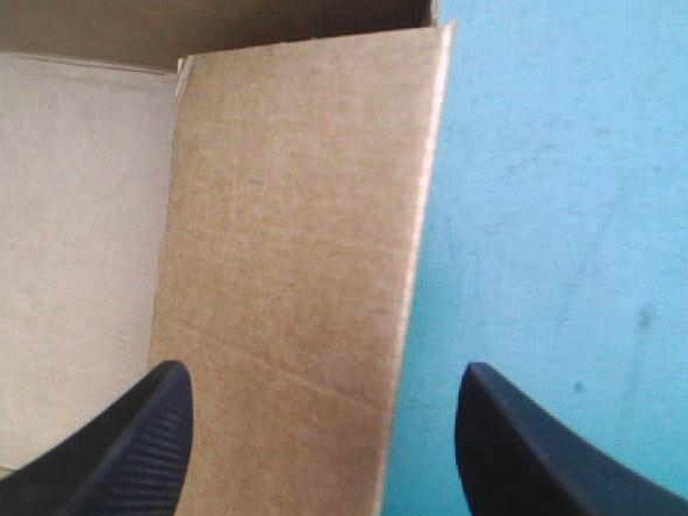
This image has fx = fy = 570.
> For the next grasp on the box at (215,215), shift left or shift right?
The box at (215,215)? left.
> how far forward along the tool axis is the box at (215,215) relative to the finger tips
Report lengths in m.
0.067 m along the approach axis.
